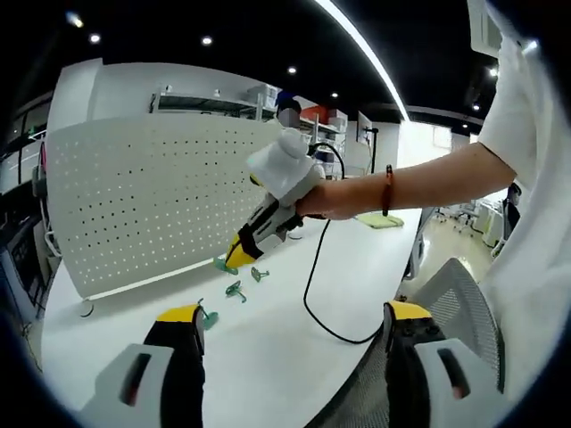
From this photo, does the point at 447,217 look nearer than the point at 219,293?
No

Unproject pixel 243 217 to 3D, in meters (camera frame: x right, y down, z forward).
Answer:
(-0.132, -0.003, 0.516)

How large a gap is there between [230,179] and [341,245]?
16.06 inches

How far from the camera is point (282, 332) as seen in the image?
0.28 m

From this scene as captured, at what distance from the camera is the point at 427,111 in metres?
3.29

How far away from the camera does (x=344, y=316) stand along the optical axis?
1.037 ft

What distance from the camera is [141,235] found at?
311 mm

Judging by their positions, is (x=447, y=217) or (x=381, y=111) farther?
(x=381, y=111)

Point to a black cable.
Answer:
[308,285]

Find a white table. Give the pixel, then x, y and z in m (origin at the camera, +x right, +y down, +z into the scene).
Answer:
(268, 357), at (-0.034, 0.210, 0.227)

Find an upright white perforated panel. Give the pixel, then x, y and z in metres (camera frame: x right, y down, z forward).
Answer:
(152, 196), at (-0.288, -0.045, 0.314)

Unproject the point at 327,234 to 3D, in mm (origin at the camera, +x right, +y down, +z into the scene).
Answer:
(142, 61, 706)

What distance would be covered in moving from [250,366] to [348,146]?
229.36 inches

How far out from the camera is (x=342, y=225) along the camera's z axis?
80.9 centimetres

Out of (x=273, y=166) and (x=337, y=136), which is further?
(x=337, y=136)

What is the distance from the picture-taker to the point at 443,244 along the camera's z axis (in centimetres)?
239.1

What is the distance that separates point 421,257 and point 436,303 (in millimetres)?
991

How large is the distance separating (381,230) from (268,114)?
113.53 inches

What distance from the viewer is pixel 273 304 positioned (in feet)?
1.13

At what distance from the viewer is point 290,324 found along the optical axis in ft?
0.98
